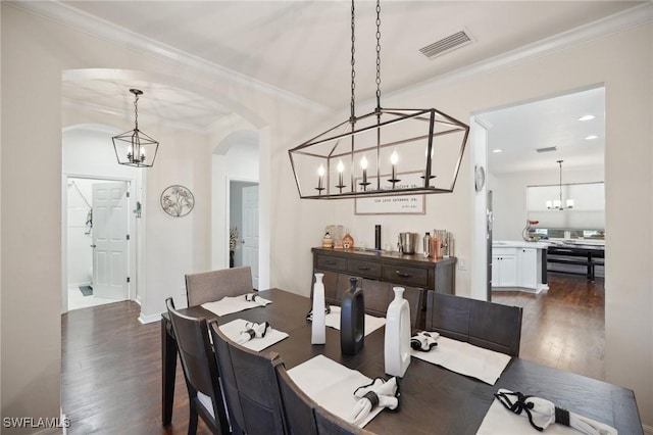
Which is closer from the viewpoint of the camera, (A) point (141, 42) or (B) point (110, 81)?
(A) point (141, 42)

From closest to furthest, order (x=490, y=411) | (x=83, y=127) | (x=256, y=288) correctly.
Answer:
(x=490, y=411), (x=83, y=127), (x=256, y=288)

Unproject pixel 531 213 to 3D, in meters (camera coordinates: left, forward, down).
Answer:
(-6.13, 8.86, -0.11)

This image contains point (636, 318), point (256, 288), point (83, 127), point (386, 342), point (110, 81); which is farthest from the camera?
point (256, 288)

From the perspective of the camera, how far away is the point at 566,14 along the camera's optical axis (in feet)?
6.57

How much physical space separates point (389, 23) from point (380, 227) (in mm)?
1998

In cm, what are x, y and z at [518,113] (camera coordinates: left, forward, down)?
(-249, 382, -134)

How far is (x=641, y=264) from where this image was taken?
1.96m

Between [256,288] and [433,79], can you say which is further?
[256,288]

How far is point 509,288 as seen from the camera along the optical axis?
5949 mm

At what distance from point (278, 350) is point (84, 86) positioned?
11.1 feet

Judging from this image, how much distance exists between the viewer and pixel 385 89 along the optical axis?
320cm

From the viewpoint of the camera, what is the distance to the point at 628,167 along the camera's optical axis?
2012 mm

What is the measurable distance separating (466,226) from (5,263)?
3.41 metres

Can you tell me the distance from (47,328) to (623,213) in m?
3.90

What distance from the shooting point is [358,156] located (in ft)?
12.2

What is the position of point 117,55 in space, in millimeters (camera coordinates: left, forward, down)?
(1539, 2182, -1193)

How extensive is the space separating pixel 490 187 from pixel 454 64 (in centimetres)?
737

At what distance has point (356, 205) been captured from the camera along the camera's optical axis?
373 centimetres

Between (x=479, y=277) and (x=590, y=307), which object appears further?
(x=590, y=307)

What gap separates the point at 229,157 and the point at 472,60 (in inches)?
147

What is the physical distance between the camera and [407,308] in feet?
4.12

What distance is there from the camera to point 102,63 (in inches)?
83.2
